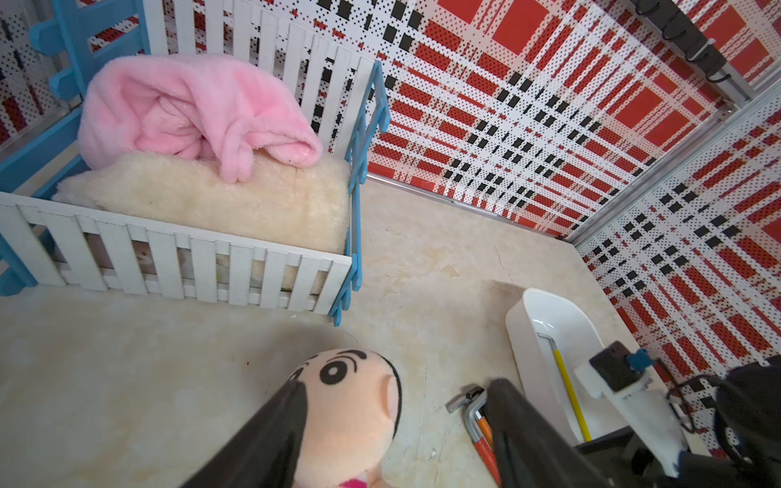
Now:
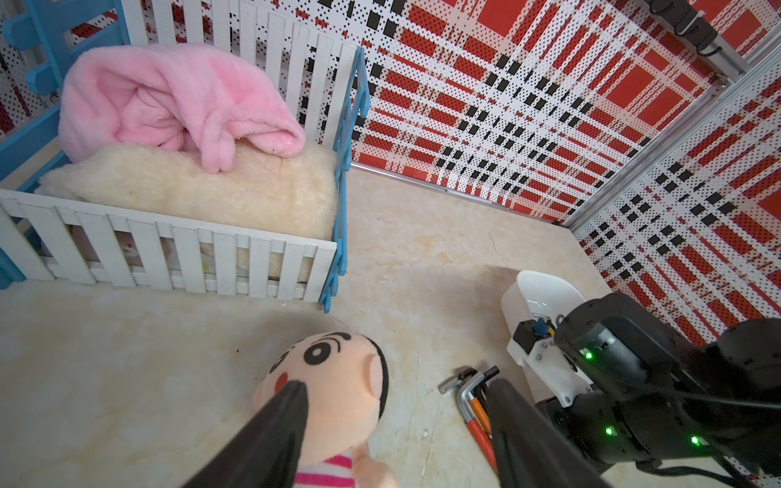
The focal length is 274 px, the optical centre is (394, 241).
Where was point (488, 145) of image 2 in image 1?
[496, 159]
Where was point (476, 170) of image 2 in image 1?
[483, 182]
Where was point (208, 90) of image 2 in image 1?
[230, 101]
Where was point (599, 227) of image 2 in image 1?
[603, 243]
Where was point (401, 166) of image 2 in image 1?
[409, 176]
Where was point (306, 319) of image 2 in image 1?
[315, 331]
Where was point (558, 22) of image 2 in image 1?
[571, 43]
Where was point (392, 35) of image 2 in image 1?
[407, 49]
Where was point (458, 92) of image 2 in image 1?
[469, 107]
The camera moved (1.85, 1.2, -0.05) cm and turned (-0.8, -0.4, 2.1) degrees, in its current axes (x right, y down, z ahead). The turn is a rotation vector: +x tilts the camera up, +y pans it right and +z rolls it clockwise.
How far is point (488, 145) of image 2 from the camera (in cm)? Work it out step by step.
Same point in image 1: (496, 159)
Lens distortion: small
With the camera's turn undone = (496, 159) rotated by (0.8, 0.4, -2.1) degrees = (495, 151)
Shift in x = 495 - 488 = 7 px, too small to triangulate
Estimated depth: about 65.8 cm
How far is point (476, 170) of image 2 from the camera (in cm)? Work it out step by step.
Same point in image 1: (483, 182)
Lens distortion: small
With the camera's turn undone = (483, 182) rotated by (0.8, 0.4, -2.1) degrees = (483, 175)
Shift in x = 483 - 476 = 7 px, too small to triangulate
Estimated depth: about 70.6 cm
